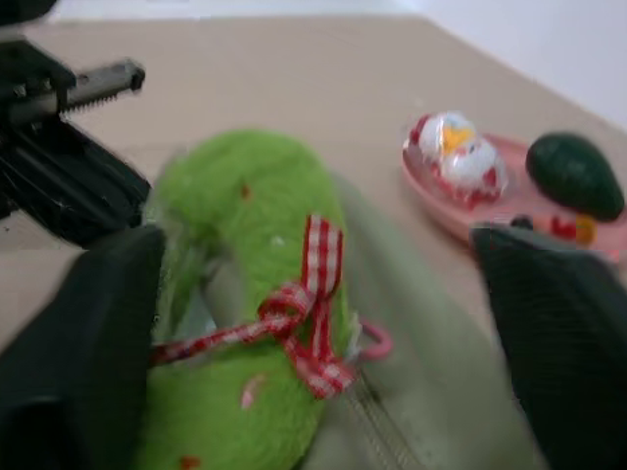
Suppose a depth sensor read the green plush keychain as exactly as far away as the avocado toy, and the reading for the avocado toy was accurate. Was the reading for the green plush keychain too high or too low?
too high

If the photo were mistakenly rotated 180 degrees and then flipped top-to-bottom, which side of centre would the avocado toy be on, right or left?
left

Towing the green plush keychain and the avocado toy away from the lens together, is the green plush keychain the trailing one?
yes

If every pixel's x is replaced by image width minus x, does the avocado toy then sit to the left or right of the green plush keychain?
left

